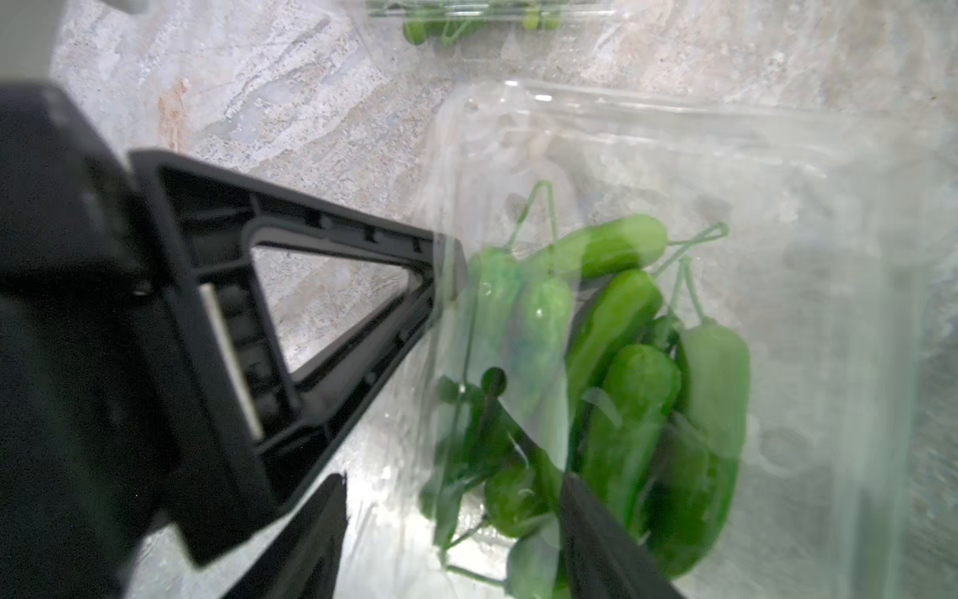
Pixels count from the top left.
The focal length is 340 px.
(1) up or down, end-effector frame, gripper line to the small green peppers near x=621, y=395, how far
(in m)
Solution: Up by 0.008 meters
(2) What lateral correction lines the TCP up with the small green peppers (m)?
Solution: Right by 0.055 meters
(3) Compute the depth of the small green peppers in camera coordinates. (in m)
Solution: 0.116 meters
